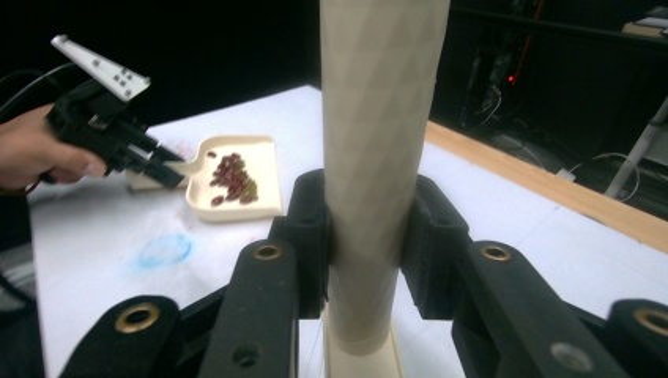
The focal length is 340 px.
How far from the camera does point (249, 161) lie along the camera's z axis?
467 millimetres

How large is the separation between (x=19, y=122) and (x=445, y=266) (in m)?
0.443

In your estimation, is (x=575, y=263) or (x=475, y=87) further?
(x=475, y=87)

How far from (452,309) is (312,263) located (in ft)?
0.112

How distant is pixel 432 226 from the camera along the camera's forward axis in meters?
0.076

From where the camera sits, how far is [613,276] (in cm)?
31.7

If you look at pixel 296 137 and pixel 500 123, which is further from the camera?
pixel 500 123

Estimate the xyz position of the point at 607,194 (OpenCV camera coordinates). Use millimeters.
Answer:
(1118, 24, 1386)

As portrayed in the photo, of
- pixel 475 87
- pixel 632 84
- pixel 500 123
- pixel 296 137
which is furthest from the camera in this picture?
pixel 500 123

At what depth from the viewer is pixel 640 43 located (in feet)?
2.739

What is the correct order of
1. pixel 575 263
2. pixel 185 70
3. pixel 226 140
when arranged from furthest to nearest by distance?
pixel 185 70 > pixel 226 140 > pixel 575 263

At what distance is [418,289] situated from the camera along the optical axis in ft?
0.271

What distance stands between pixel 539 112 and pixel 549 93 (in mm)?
106

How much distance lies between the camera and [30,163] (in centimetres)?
33.8

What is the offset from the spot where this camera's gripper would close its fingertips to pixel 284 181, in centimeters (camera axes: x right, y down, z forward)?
(-7.2, -1.5, 32.9)

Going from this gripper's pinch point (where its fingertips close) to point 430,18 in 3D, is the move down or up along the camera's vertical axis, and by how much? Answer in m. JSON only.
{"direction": "up", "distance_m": 0.037}

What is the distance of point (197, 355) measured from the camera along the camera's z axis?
0.062 meters

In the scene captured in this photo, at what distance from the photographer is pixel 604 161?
1459mm

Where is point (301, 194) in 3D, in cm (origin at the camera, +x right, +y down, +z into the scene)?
(-0.8, 0.2, 9.1)

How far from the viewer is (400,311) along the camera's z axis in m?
0.282

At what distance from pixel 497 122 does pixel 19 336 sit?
2007mm

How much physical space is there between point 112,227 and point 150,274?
9.5 cm

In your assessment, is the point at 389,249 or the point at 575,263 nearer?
the point at 389,249

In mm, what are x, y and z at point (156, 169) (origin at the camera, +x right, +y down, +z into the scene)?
(-200, -22, 387)

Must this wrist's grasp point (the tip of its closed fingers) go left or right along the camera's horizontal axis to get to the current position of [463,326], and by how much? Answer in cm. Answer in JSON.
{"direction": "right", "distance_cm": 1.9}

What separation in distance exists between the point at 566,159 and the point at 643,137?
367mm

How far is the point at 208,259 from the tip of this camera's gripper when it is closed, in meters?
0.265
